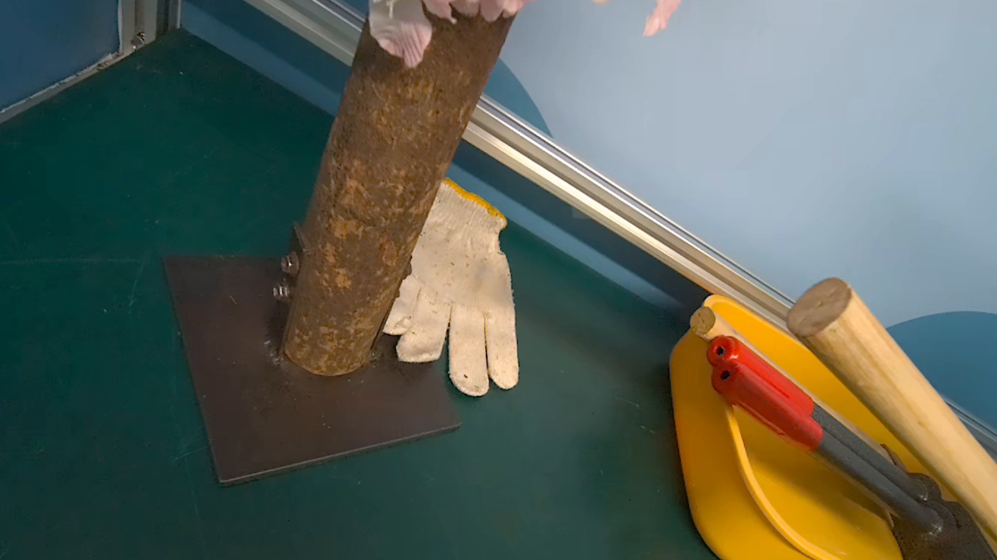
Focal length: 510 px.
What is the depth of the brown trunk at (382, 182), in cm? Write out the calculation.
Actual size ≈ 4.9 cm
Edges: (323, 157), (432, 203)
Size in the image = √((432 − 323)² + (203 − 157)²) = 118 px
Depth = focal length × actual size / size in the image = 510 × 4.9 / 118 = 21.2 cm
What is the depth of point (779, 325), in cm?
50.5
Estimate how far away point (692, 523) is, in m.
0.377
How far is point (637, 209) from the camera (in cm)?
45.8
